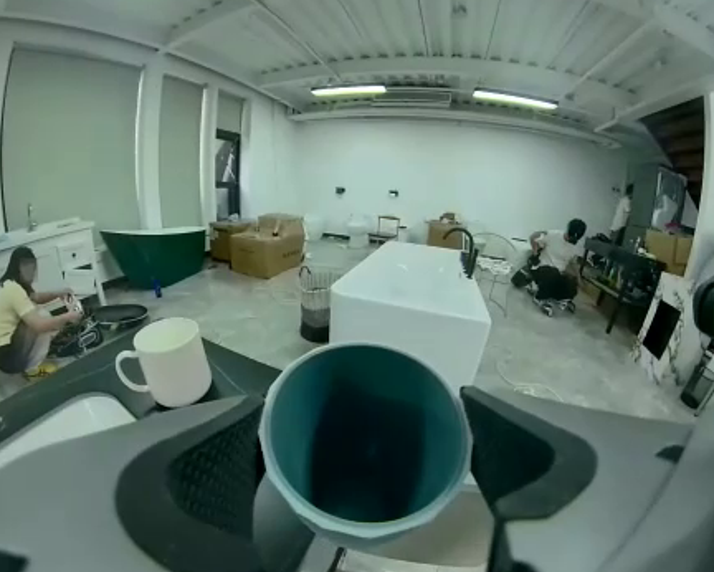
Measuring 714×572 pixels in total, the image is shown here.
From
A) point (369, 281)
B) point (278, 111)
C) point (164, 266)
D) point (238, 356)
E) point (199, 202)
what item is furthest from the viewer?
point (278, 111)

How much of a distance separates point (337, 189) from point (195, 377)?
522.5cm

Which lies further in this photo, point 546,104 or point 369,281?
point 546,104

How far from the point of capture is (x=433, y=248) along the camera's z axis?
2300 mm

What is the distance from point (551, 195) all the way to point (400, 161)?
2.970 m

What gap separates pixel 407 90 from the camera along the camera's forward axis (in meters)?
3.235

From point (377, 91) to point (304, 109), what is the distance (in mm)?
2127

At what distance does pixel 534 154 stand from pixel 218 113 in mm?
5516

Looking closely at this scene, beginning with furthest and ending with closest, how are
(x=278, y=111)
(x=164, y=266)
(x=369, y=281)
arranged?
(x=278, y=111) > (x=164, y=266) > (x=369, y=281)

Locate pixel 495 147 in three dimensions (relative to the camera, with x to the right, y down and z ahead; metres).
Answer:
(2.540, -2.526, 3.868)

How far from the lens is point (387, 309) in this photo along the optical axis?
1.117m

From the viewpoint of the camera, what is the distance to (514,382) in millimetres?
1412

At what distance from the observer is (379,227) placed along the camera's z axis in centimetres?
401.2

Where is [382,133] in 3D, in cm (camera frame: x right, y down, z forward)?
(49.9, -299.4, 438.7)

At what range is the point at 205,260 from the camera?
328.7 centimetres

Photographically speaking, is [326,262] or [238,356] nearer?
[238,356]

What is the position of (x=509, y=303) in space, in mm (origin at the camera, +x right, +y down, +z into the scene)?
(1752, 211, 2605)

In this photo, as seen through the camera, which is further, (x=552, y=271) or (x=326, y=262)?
(x=326, y=262)

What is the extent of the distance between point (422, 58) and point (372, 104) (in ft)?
4.985

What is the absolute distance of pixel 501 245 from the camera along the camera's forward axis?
14.075 ft

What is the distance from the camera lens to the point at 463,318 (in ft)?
3.295

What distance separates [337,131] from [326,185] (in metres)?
1.170

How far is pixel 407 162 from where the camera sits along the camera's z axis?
4.451 meters
